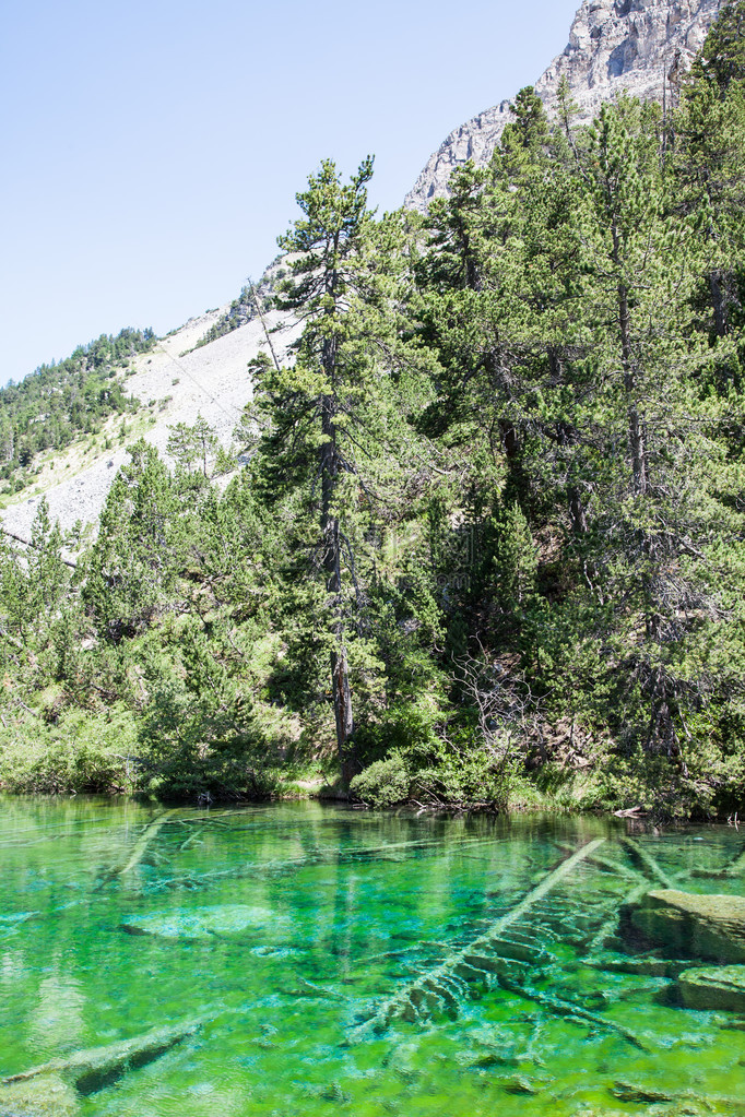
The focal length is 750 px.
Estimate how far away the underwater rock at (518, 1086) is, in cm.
496.9
